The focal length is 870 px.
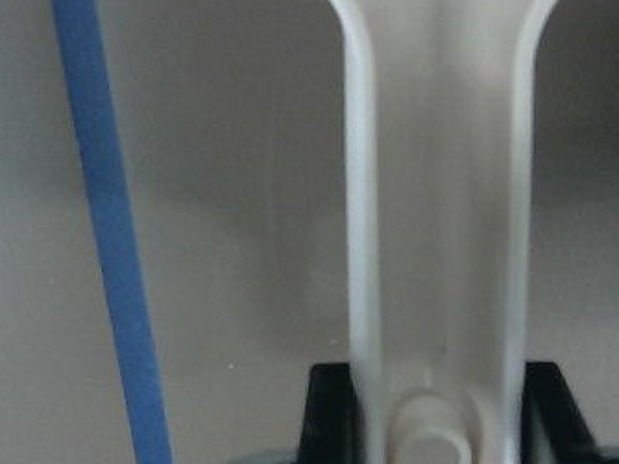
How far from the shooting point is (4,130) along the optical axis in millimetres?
208

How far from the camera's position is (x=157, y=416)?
23.8cm

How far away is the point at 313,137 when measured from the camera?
0.208 meters

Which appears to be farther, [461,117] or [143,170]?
[143,170]

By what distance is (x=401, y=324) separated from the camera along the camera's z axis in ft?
0.533

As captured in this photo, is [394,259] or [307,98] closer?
[394,259]

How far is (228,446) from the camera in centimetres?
24.2

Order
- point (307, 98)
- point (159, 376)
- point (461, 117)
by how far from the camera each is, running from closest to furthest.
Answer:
1. point (461, 117)
2. point (307, 98)
3. point (159, 376)

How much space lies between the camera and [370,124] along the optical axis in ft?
0.494

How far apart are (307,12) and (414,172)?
2.29 inches

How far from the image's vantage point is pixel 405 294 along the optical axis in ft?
0.532

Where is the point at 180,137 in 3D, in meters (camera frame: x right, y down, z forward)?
(-0.031, -0.023, 0.208)

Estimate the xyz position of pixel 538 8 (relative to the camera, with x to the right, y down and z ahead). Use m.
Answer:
(0.039, -0.038, 0.142)

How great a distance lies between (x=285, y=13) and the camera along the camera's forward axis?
19.7cm

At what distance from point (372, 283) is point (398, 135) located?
2.7cm

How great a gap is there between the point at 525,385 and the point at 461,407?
0.020m

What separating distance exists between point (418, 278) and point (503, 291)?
0.018 meters

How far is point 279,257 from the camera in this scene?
220mm

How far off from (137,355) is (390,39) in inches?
4.66

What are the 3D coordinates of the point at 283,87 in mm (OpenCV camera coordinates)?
(-6, -34, 203)

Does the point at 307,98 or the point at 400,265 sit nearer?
the point at 400,265

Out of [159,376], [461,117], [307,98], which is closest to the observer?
[461,117]

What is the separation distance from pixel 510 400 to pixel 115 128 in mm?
113
